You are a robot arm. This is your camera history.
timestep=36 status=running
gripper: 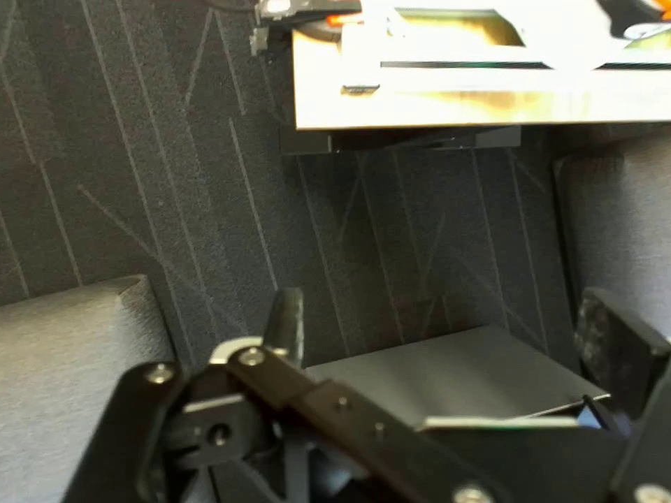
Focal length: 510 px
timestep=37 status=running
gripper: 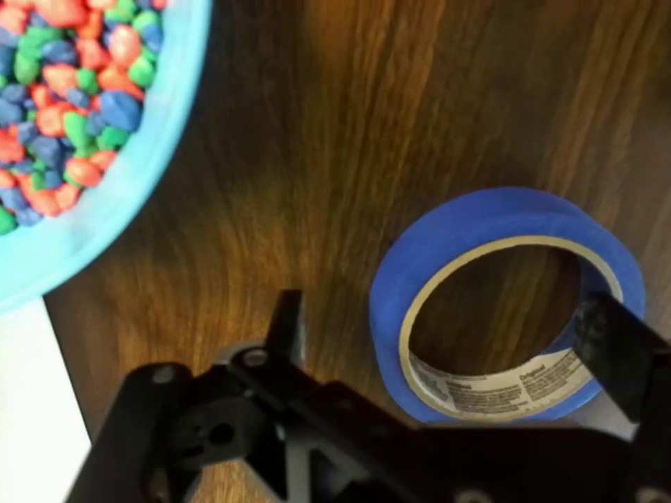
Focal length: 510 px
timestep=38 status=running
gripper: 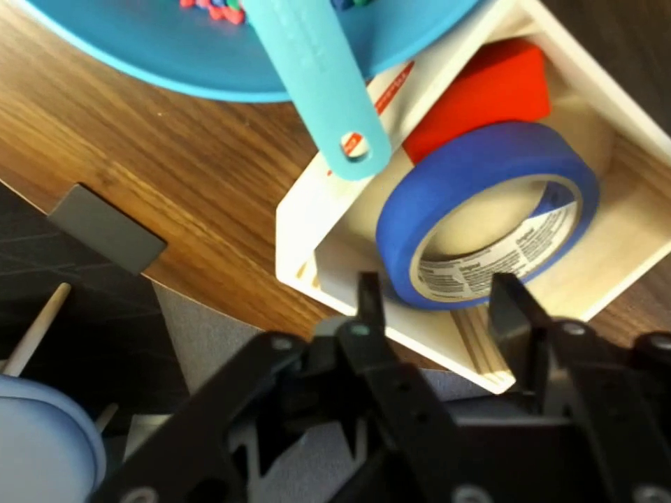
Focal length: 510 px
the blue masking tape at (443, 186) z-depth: 0.19 m
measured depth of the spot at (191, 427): 0.09 m
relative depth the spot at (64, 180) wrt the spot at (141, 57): 0.08 m
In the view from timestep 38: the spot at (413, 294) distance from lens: 0.22 m
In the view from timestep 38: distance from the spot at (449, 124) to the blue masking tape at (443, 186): 0.03 m
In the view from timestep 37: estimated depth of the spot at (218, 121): 0.17 m
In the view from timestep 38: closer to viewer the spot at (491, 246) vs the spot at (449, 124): The spot at (449, 124)
